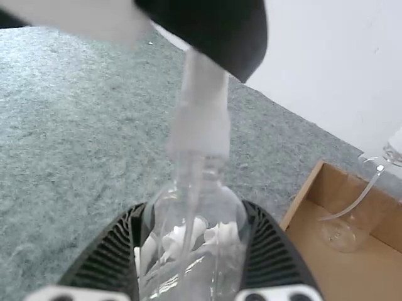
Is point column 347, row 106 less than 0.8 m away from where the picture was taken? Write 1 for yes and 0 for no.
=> 1
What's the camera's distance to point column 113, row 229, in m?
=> ~0.102 m
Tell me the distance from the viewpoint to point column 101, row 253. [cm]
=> ~9.0 cm
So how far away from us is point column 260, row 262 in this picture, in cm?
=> ~8.9 cm
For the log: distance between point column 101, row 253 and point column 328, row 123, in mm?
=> ~429 mm
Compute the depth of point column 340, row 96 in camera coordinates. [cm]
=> ~42.1 cm
